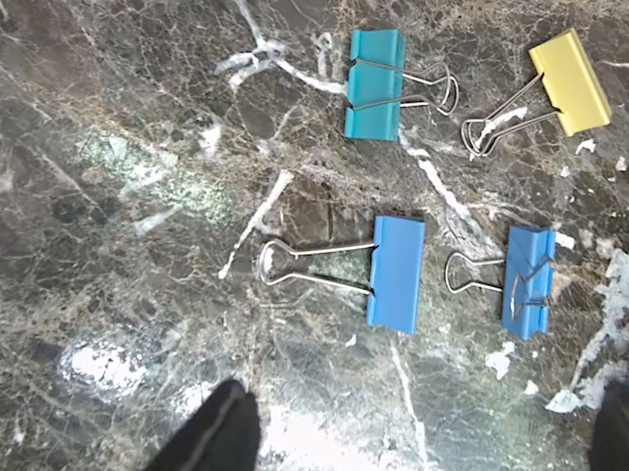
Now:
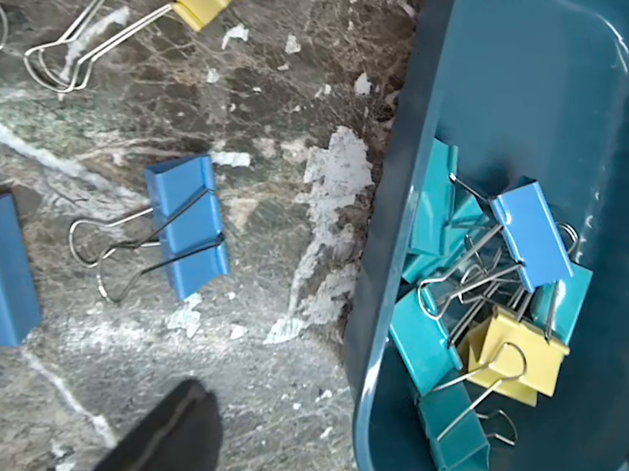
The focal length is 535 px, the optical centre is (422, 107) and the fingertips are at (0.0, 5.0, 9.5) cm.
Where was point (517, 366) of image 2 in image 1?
out of view
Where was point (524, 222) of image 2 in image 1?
out of view
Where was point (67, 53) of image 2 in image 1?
[484, 129]
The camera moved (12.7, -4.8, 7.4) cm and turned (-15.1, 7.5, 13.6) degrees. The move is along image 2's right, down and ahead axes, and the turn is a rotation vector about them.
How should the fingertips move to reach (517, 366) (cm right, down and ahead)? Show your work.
Same point in image 1: out of view, so can't triangulate
Depth: about 27.6 cm
Right of the camera: about 4.9 cm
Down from the camera: about 12.5 cm
From the fingertips = (right, down, depth) - fingertips = (4.9, 12.5, 27.6) - (0.0, 5.0, 9.5) = (4.9, 7.5, 18.1) cm
Between the fingers? no
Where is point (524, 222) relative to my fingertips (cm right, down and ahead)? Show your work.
Same point in image 1: out of view, so can't triangulate
Depth: about 27.1 cm
Right of the camera: about 5.2 cm
Down from the camera: about 5.5 cm
From the fingertips = (right, down, depth) - fingertips = (5.2, 5.5, 27.1) - (0.0, 5.0, 9.5) = (5.2, 0.5, 17.6) cm
Between the fingers? no
